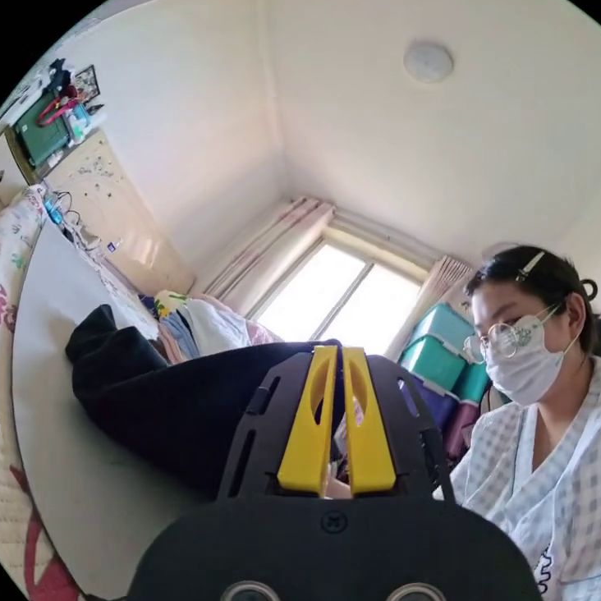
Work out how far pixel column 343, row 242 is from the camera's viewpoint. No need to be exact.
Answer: 3.0 m, roughly.
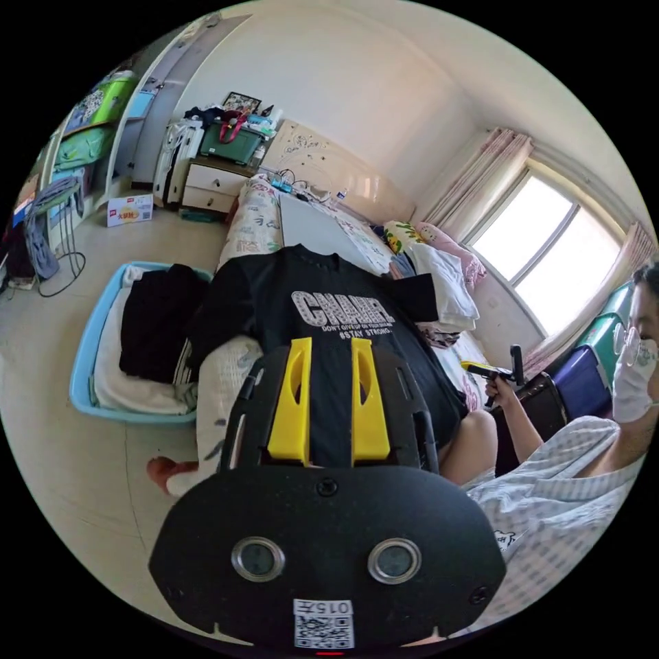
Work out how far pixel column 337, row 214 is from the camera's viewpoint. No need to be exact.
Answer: 1.5 m, roughly.
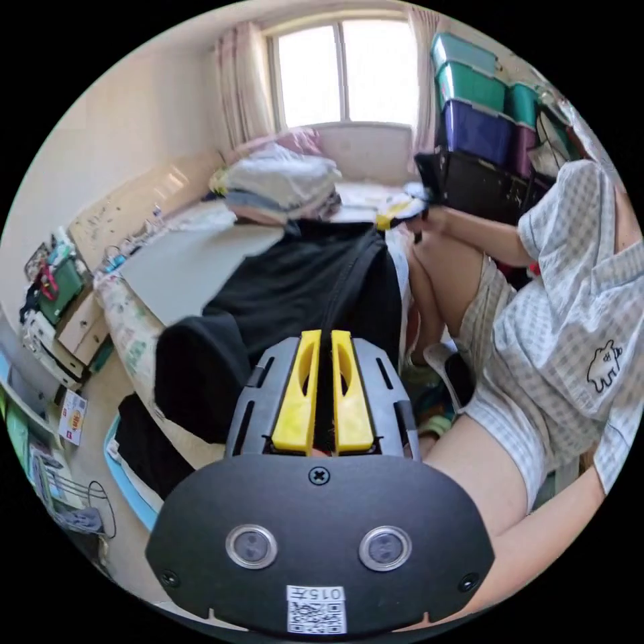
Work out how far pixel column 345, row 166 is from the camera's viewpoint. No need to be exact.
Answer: 1.4 m, roughly.
